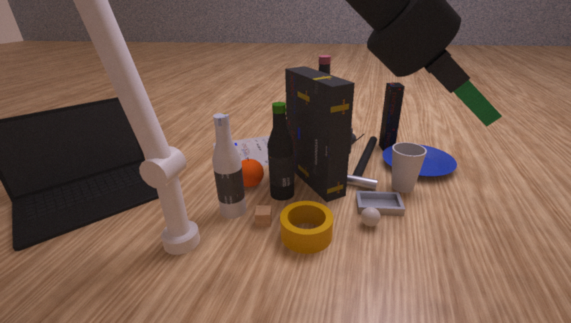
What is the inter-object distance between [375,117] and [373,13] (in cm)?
96.6

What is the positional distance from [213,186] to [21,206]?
443 millimetres

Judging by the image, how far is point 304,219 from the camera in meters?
0.662

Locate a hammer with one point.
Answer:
(361, 167)

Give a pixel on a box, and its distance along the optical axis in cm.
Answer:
[320,128], 67.7 cm

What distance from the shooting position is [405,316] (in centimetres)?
46.8

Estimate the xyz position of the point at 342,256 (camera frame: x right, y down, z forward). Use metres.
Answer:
(0.107, 0.179, 0.579)

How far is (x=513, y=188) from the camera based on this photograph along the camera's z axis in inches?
30.05

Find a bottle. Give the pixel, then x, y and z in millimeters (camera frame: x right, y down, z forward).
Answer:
[227, 170], at (-117, 19, 629)

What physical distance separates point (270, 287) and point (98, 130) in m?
0.637

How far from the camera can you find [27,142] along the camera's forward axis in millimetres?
741

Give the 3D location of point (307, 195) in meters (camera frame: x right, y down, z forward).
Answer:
(0.054, 0.084, 0.759)

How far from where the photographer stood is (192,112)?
134.4cm

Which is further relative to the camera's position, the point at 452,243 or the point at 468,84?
the point at 452,243

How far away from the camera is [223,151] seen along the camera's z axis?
61.8 cm

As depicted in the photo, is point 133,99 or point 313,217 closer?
point 133,99

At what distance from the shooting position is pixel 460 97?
32.2 centimetres

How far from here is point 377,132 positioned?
42.85 inches

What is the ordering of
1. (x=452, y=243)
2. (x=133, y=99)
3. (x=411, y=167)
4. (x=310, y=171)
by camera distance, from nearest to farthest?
(x=133, y=99), (x=452, y=243), (x=411, y=167), (x=310, y=171)

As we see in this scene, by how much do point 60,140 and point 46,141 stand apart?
3.0 cm
